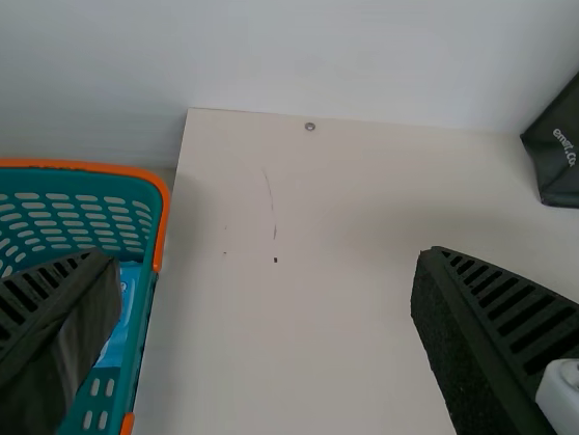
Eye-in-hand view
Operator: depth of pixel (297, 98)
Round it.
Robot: 55 centimeters.
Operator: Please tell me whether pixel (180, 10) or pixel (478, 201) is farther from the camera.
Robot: Pixel (478, 201).
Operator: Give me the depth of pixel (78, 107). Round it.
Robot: 56 centimeters.
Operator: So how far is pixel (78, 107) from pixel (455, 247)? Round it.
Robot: 53 centimeters.
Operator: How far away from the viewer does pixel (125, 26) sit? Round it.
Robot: 46 centimeters.
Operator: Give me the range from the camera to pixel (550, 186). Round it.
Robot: 51 centimeters.
